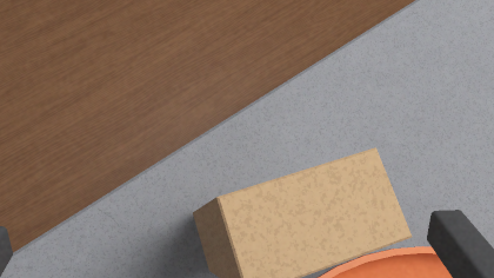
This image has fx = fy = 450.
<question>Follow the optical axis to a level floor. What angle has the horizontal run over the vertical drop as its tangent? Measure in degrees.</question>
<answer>16</answer>
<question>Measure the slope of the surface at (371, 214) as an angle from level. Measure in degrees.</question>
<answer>0</answer>
